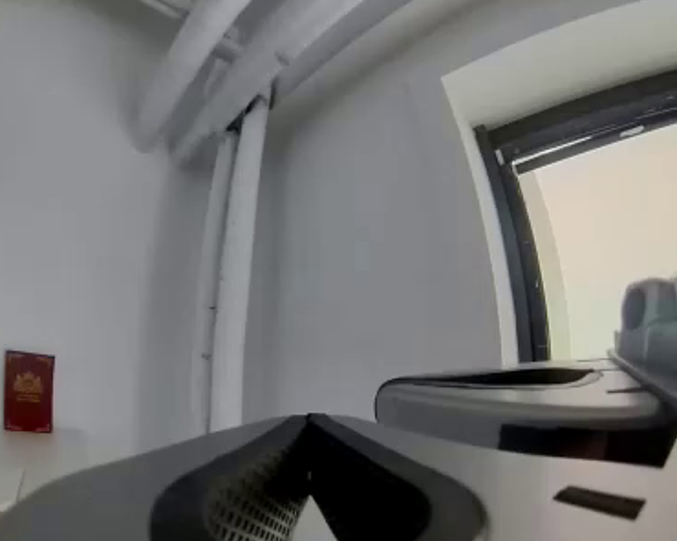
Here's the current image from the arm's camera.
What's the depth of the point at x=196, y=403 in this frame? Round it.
~73 cm
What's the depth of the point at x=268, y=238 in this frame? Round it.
~104 cm
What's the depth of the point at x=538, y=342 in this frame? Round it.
~60 cm
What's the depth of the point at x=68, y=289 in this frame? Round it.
~72 cm
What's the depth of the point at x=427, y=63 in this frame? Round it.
~67 cm
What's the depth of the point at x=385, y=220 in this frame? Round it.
~70 cm
